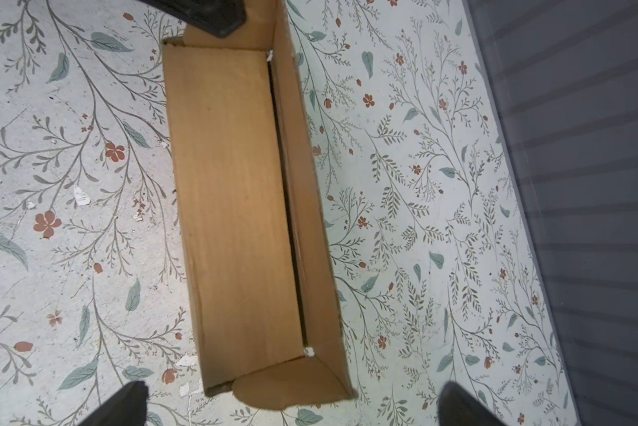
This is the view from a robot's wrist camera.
The left-right offset of the box at <266, 320> with respect to the end effector is 1.6 cm left.
The approach-axis offset between the TCP and the box at <266, 320> is 5.1 cm.
